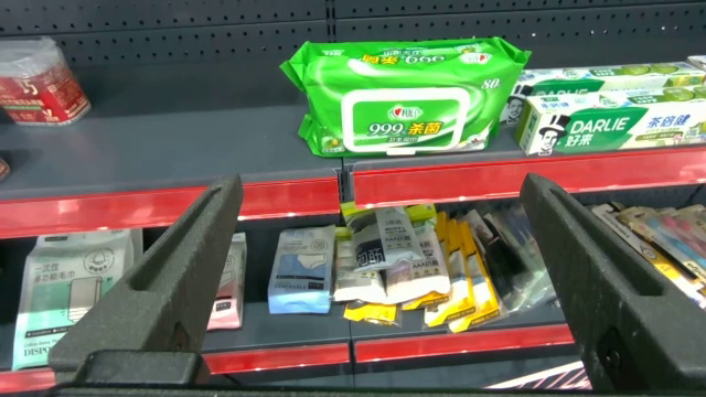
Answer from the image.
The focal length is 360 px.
How far does the toothpaste boxes at (601, 110) lie from the point of view of this shot? Answer in a sentence. Answer: From the lens, the toothpaste boxes at (601, 110) are about 28.9 cm away.
Compute the norm of the vector from pixel (533, 323) to the toothpaste boxes at (601, 110). Answer in a sentence. Answer: The actual distance between pixel (533, 323) and the toothpaste boxes at (601, 110) is close to 41.5 cm.
camera distance: pixel (533, 323) less than pixel (62, 347)? Return a boolean. Answer: False
In terms of distance to the camera, which is greater: pixel (451, 296) or pixel (278, 53)? Answer in a sentence. Answer: Given pixel (451, 296) and pixel (278, 53), the farther one from the lens is pixel (451, 296).
